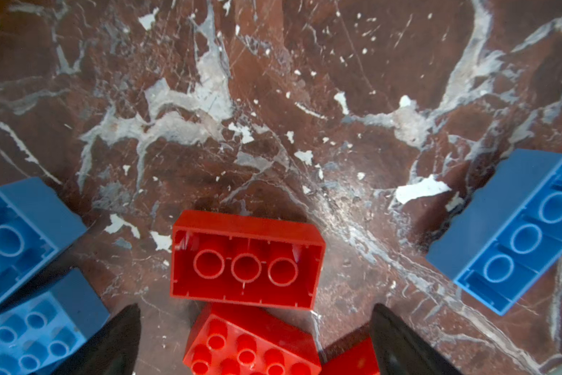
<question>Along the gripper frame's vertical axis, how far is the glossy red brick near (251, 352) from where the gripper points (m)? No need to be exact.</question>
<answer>down: 0.03</answer>
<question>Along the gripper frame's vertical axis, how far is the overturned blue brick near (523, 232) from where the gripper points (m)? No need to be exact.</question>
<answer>up: 0.02</answer>
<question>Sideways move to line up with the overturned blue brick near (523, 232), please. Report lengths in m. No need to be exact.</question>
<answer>right: 0.12</answer>
